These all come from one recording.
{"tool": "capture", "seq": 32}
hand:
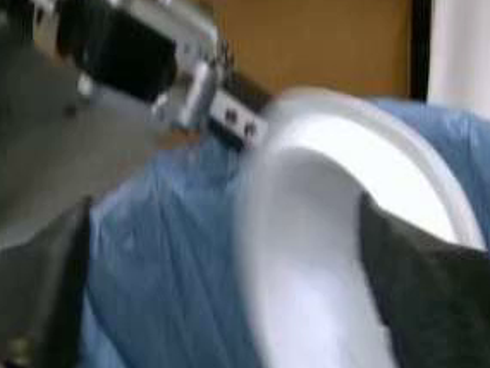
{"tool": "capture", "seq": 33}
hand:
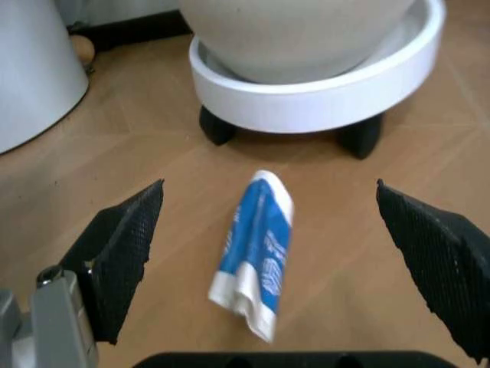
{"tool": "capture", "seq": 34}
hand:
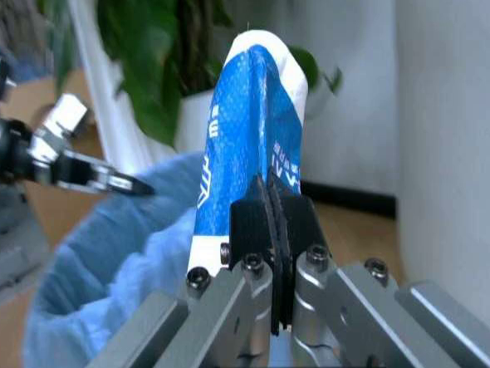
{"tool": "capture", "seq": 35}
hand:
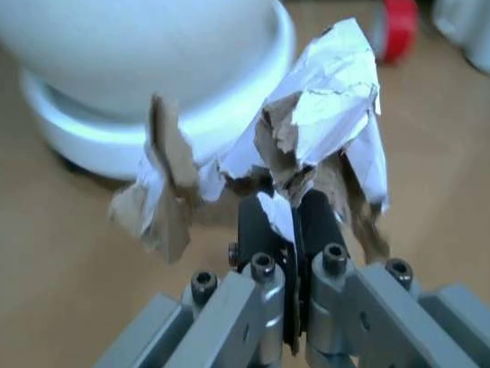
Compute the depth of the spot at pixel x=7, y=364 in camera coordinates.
27 cm
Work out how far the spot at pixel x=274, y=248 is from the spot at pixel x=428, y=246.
30 cm
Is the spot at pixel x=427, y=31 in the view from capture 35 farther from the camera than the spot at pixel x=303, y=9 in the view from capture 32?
no
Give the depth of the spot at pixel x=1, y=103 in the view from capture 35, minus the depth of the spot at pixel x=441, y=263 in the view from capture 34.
15 cm
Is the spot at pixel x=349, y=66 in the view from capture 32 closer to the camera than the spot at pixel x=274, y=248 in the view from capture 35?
no
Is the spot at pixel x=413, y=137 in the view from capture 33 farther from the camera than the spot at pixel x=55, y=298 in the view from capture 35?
yes
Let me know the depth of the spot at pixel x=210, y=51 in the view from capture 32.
30 cm
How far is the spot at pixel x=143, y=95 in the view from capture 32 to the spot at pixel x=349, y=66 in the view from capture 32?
54 cm
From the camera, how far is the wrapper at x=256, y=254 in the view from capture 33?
24 cm
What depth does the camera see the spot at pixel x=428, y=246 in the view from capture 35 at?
33 cm
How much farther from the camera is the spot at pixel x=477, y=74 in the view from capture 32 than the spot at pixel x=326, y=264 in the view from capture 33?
36 cm
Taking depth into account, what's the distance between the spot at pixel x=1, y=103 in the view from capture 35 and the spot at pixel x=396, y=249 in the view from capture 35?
62 cm
